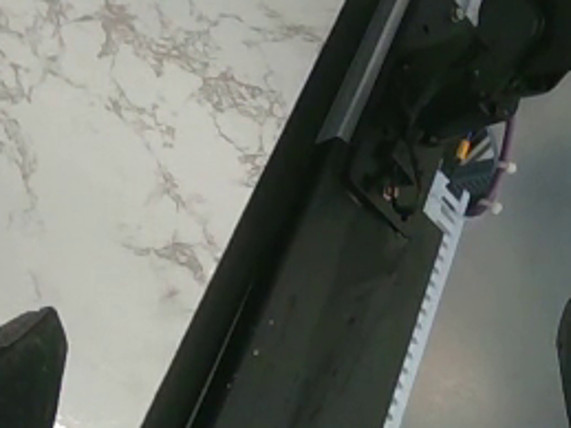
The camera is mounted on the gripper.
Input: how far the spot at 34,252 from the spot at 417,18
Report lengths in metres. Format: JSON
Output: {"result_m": 0.335}
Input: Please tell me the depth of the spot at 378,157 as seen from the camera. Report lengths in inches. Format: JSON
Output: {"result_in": 21.6}
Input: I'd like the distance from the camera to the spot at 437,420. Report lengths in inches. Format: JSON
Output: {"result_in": 21.9}
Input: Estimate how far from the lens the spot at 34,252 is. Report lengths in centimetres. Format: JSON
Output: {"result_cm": 38.7}
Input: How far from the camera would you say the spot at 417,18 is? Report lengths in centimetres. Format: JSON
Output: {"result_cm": 60.4}
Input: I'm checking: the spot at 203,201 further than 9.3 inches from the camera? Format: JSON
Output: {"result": true}
